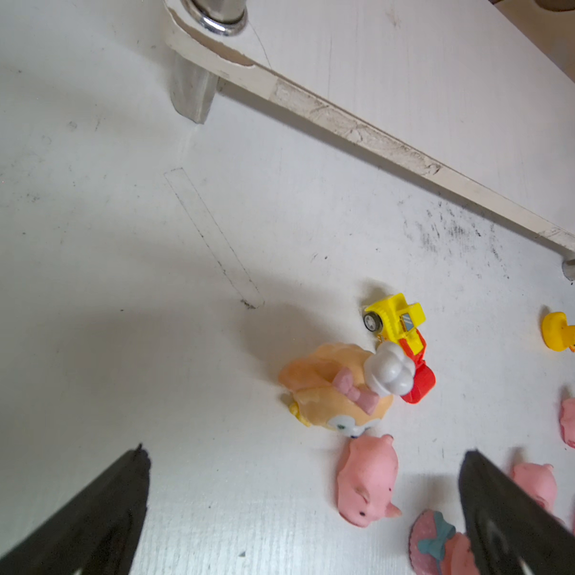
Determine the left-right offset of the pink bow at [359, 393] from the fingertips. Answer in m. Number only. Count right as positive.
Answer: +0.024
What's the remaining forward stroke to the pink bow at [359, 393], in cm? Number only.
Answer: 4.6
